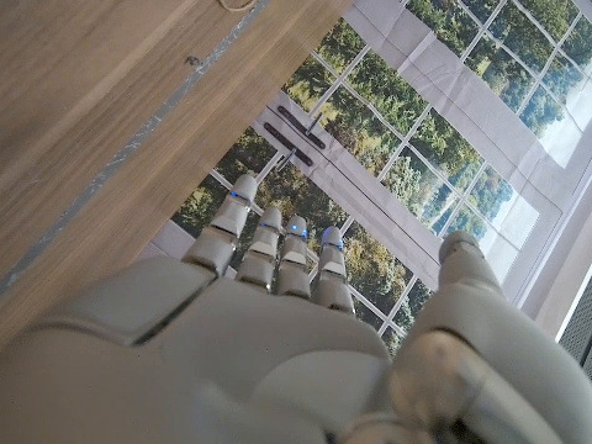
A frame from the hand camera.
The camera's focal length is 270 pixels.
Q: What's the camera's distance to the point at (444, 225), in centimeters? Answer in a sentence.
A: The point at (444, 225) has a depth from the camera of 62.2cm.
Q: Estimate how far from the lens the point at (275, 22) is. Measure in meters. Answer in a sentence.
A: Measured from the camera, the point at (275, 22) is 0.400m away.
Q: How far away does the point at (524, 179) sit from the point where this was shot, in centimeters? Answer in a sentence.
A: From the lens, the point at (524, 179) is about 65.3cm away.
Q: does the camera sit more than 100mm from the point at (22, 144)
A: yes
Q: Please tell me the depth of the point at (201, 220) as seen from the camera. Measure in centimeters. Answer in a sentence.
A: The camera sees the point at (201, 220) at a depth of 57.2cm.
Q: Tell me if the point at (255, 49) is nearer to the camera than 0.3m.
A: no
